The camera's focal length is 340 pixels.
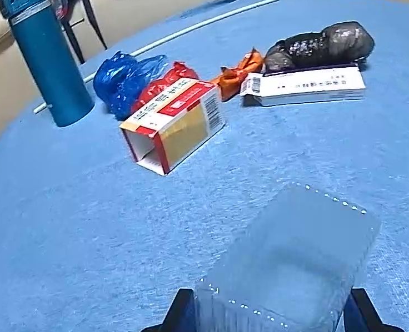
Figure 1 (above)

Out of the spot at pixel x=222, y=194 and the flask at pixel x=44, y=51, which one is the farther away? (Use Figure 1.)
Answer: The flask at pixel x=44, y=51.
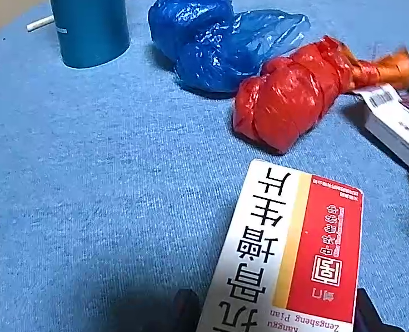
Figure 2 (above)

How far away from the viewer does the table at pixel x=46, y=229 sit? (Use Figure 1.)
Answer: 290 mm.
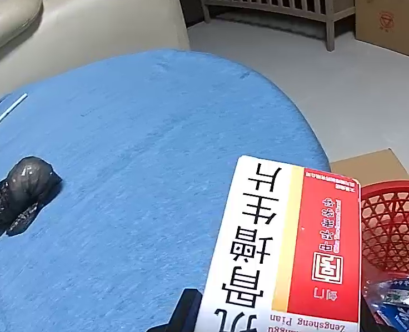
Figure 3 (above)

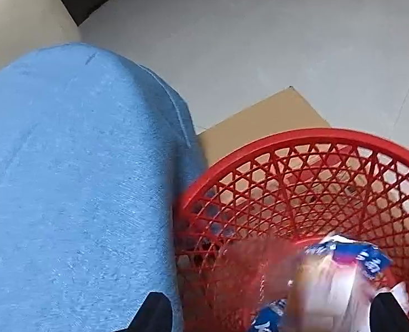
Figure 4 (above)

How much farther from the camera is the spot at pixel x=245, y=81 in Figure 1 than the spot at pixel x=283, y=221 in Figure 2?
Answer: 247 mm.
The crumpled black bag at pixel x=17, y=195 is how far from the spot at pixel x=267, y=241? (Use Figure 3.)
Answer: 334 mm.
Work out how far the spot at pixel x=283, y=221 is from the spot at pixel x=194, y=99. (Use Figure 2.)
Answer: 149 mm.
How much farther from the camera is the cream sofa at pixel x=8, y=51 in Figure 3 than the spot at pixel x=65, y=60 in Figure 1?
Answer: 268 mm.
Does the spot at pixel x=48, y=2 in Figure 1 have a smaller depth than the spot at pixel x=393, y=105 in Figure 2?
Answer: No.
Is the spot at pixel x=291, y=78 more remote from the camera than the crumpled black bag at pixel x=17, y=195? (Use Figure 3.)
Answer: Yes.
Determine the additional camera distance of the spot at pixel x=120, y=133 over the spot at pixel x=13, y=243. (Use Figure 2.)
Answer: 52 mm.
